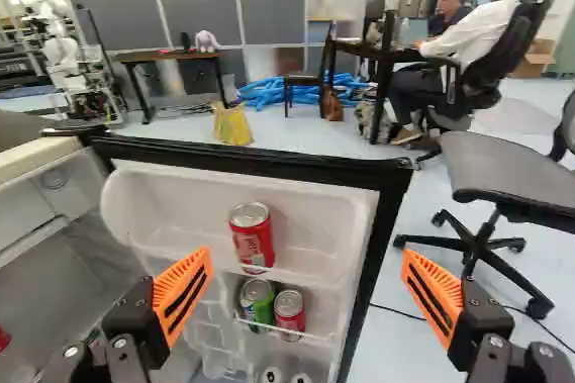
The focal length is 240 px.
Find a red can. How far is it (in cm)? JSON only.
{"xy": [252, 235], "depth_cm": 33.1}
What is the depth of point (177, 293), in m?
0.13
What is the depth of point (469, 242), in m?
1.09
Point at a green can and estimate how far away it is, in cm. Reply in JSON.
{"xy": [258, 303], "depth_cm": 44.0}
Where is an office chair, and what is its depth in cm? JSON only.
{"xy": [519, 179], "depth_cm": 75.5}
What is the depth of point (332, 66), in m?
2.71
